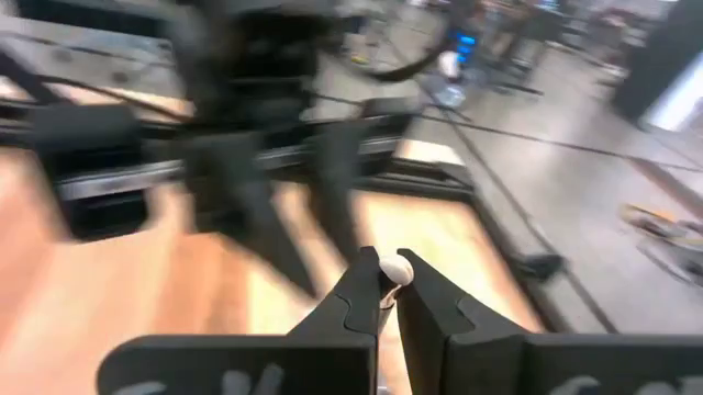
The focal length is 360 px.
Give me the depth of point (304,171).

7.2 inches

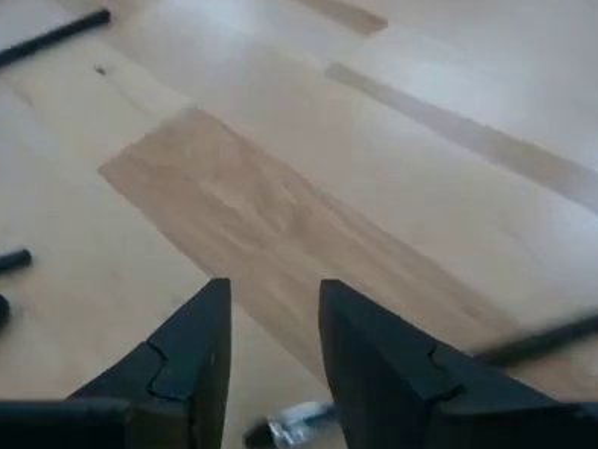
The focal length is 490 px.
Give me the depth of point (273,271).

5.7 inches

